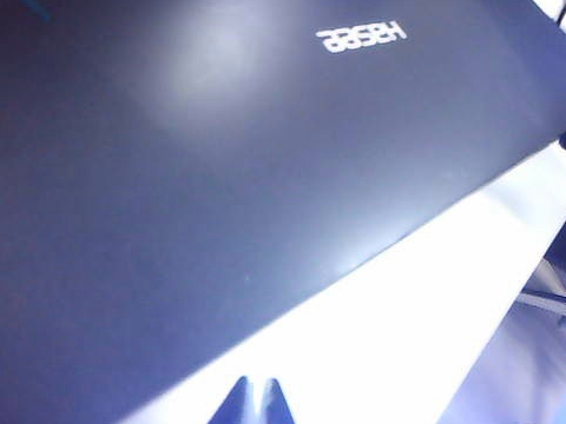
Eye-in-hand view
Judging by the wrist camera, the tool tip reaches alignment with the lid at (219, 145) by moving up.
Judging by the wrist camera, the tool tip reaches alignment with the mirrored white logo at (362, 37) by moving up.
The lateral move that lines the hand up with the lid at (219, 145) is 1.5 centimeters to the left.
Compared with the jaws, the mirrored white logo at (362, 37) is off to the right.
